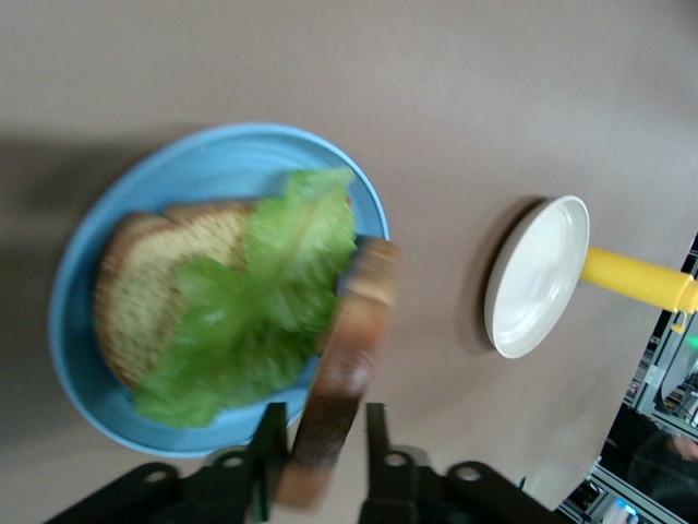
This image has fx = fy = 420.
Which horizontal and vertical shift centers the end effector on the lettuce?
Left 0.050 m, up 0.019 m.
For the blue plate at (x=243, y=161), what's the left/right correction for the gripper?
Left 0.047 m.
How deep is the blue plate relative to the fingertips, in the gripper's pointing direction?
About 0.070 m.
Along the approach direction, how far is the lettuce past the fingertips?
About 0.081 m.
